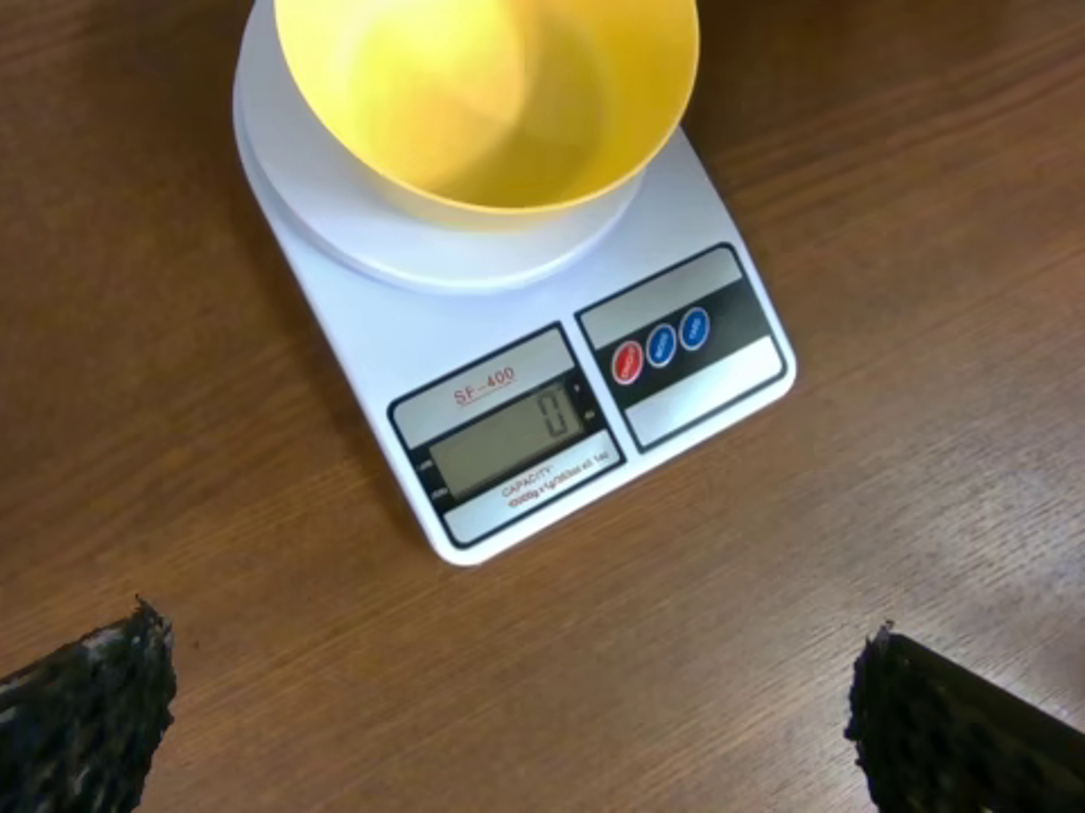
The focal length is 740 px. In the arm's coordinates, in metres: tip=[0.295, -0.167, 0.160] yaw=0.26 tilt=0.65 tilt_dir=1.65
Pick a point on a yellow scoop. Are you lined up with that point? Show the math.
Yellow scoop: pixel (502, 100)
Going straight down, the gripper lands at: (455, 585)
Gap right in the picture ≈ 0.008 m
Gap up in the picture ≈ 0.160 m
Picture right, in the arm's axes = (cos(yaw), sin(yaw)) = (cos(0.26), sin(0.26)) = (0.966, 0.257)
Picture up, in the arm's axes = (-sin(yaw), cos(yaw)) = (-0.257, 0.966)
Move = gap right × picture right + gap up × picture up = 0.008 × (0.966, 0.257) + 0.160 × (-0.257, 0.966) = (-0.033, 0.157) m
Goal = tip + move = (0.295, -0.167) + (-0.033, 0.157) = (0.262, -0.010) m
Distance to move = √((-0.033)² + 0.157²) = 0.160 m
Lined up (within 0.02 m)? 0.160 ≥ 0.02, so no
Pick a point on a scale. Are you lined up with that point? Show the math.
Scale: pixel (561, 346)
Going straight down, the gripper lands at: (455, 585)
Gap right in the picture ≈ 0.034 m
Gap up in the picture ≈ 0.084 m
Picture right, in the arm's axes = (cos(yaw), sin(yaw)) = (cos(0.26), sin(0.26)) = (0.966, 0.257)
Picture up, in the arm's axes = (-sin(yaw), cos(yaw)) = (-0.257, 0.966)
Move = gap right × picture right + gap up × picture up = 0.034 × (0.966, 0.257) + 0.084 × (-0.257, 0.966) = (0.011, 0.090) m
Goal = tip + move = (0.295, -0.167) + (0.011, 0.090) = (0.306, -0.077) m
Distance to move = √(0.011² + 0.090²) = 0.091 m
Lined up (within 0.02 m)? 0.091 ≥ 0.02, so no
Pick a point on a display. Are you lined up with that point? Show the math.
Display: pixel (536, 421)
Going straight down, the gripper lands at: (455, 585)
Gap right in the picture ≈ 0.026 m
Gap up in the picture ≈ 0.057 m
Picture right, in the arm's axes = (cos(yaw), sin(yaw)) = (cos(0.26), sin(0.26)) = (0.966, 0.257)
Picture up, in the arm's axes = (-sin(yaw), cos(yaw)) = (-0.257, 0.966)
Move = gap right × picture right + gap up × picture up = 0.026 × (0.966, 0.257) + 0.057 × (-0.257, 0.966) = (0.010, 0.062) m
Goal = tip + move = (0.295, -0.167) + (0.010, 0.062) = (0.305, -0.105) m
Distance to move = √(0.010² + 0.062²) = 0.063 m
Lined up (within 0.02 m)? 0.063 ≥ 0.02, so no
